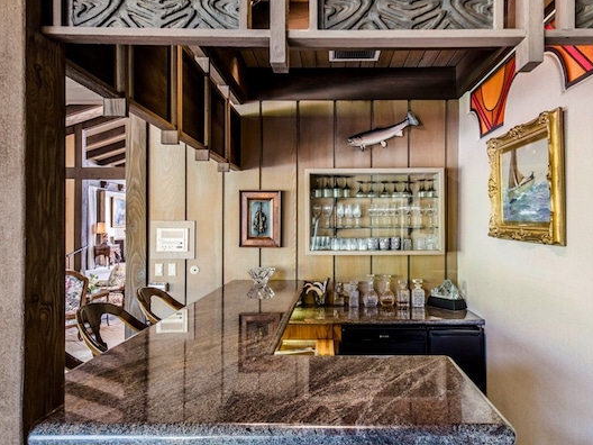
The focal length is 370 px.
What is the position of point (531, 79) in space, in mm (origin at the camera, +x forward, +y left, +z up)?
(2116, -1395, 848)

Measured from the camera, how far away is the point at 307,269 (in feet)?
11.1

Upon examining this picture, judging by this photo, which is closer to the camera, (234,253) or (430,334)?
(430,334)

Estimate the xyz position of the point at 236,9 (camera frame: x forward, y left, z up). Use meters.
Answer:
(0.97, 0.15, 0.55)

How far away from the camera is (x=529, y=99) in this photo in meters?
2.16

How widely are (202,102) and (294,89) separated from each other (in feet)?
3.94

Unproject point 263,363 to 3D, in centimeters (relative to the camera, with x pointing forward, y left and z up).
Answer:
(129, 11, -49)

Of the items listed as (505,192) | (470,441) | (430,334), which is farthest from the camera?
(430,334)

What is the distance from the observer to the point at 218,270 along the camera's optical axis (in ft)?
11.2

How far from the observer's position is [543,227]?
75.1 inches

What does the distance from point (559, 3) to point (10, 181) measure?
1.46 metres

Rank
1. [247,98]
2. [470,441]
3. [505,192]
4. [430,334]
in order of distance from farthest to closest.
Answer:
1. [247,98]
2. [430,334]
3. [505,192]
4. [470,441]

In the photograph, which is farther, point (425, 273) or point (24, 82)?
point (425, 273)

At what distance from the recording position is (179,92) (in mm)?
1953

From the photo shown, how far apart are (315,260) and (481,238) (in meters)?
1.41

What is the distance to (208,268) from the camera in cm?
341

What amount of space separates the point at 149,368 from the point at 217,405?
40cm

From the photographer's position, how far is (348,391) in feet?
3.42

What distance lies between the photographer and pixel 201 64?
213 cm

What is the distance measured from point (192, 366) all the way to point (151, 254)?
2.37 metres

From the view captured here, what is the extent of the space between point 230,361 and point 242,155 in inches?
93.4

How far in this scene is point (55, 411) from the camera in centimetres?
101

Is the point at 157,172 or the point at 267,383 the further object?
the point at 157,172
